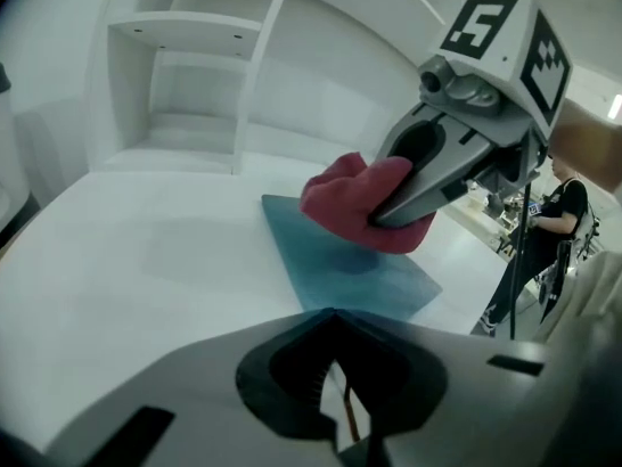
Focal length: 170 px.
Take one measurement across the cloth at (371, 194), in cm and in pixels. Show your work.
Physical size ~ 6.8 cm
Opposite edges: (352, 241), (388, 157)
Size in pixels = sqrt((388 - 352)**2 + (241 - 157)**2) = 91 px
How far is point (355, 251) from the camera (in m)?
0.19
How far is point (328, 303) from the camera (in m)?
0.12
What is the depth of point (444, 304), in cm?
16.3
